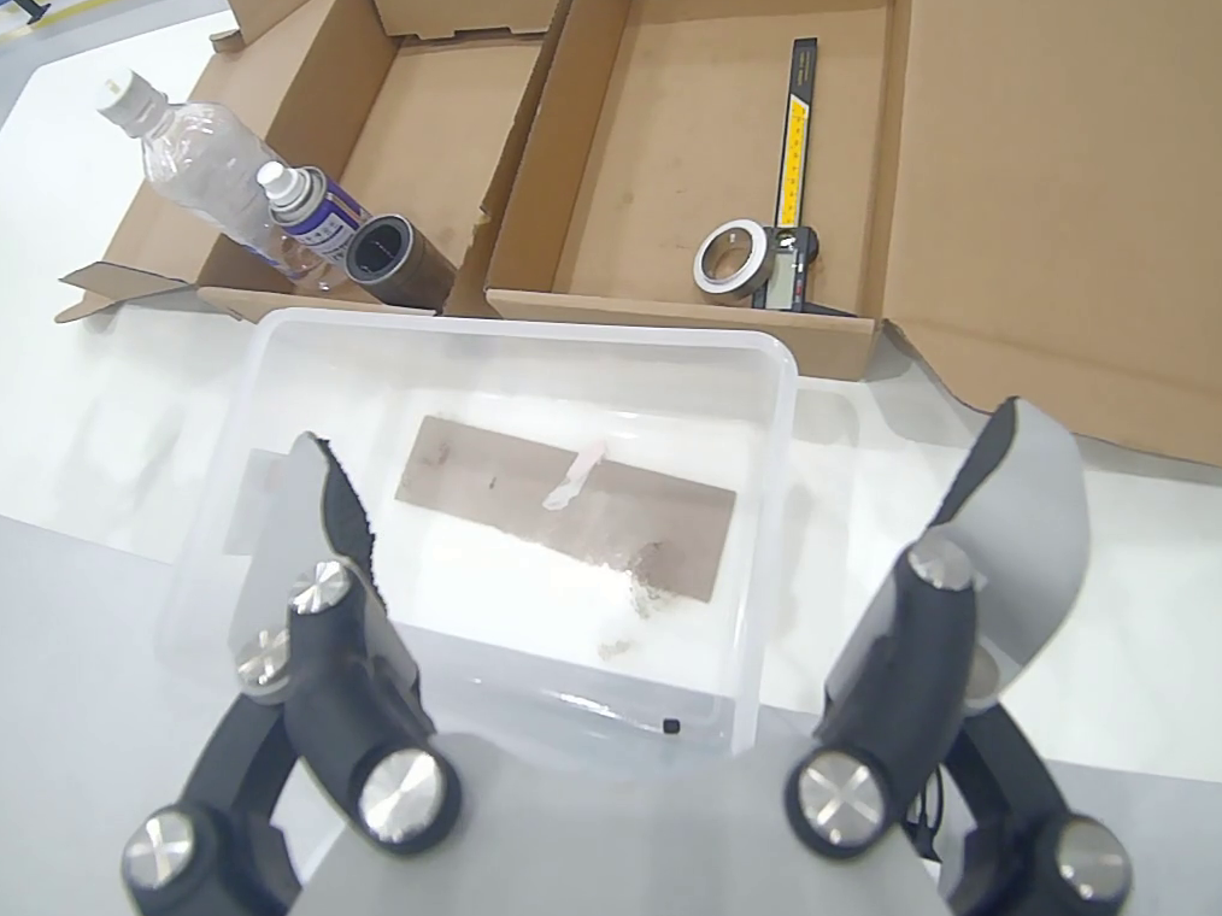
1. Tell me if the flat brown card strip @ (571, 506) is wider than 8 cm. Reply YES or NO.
NO
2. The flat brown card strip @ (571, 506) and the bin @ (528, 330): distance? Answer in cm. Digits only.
11.1
